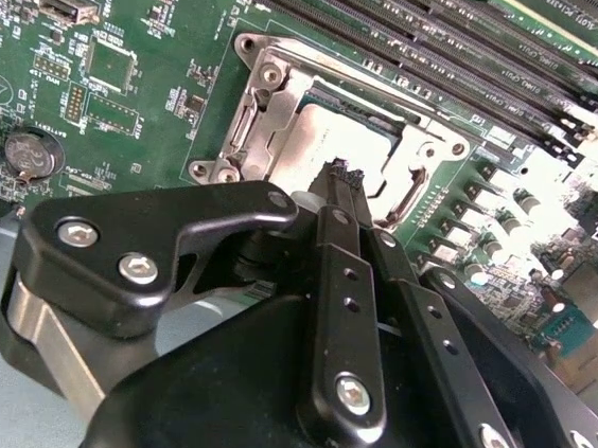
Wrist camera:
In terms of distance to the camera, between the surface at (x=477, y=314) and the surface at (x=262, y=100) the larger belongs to the surface at (x=262, y=100).
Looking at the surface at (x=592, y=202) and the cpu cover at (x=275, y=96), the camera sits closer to the cpu cover at (x=275, y=96).
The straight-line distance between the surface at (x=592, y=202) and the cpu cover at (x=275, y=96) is 14.8 centimeters.
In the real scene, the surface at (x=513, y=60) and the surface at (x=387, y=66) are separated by 4.6 centimeters, point to point.
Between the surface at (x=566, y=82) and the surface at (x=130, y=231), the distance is 16.2 centimeters.
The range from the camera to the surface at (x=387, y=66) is 15.4 centimeters.
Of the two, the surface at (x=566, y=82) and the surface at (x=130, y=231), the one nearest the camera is the surface at (x=130, y=231).
